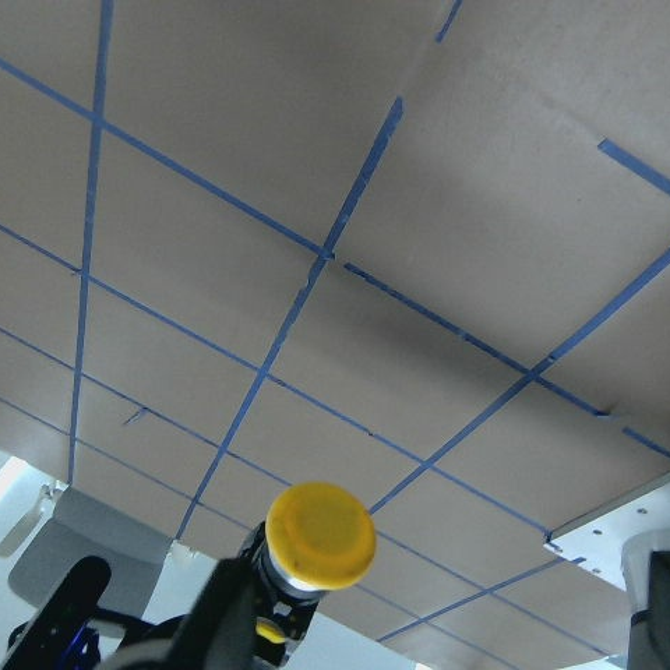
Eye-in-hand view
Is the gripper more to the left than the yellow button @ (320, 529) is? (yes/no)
No.

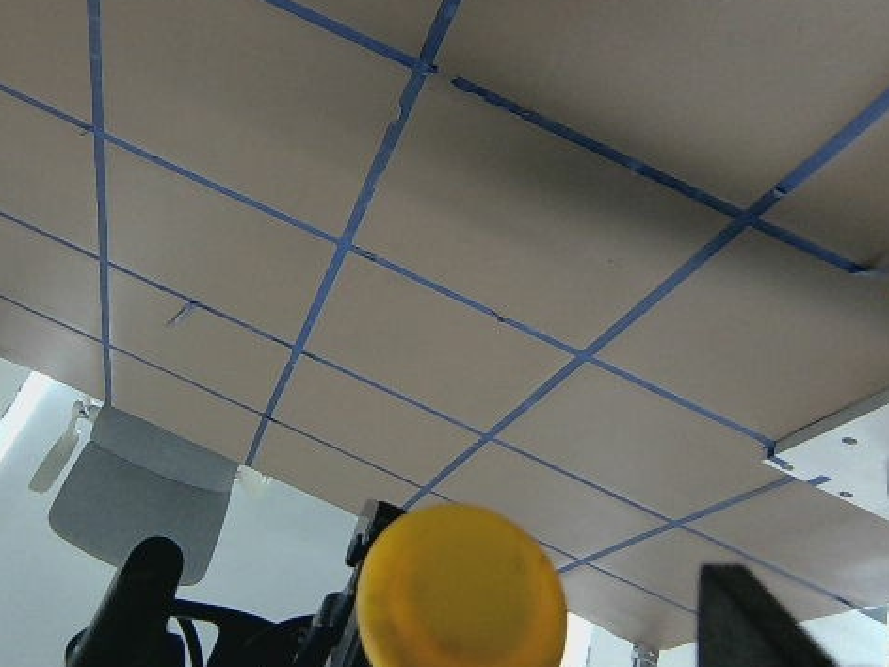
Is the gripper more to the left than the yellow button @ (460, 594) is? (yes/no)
Yes.

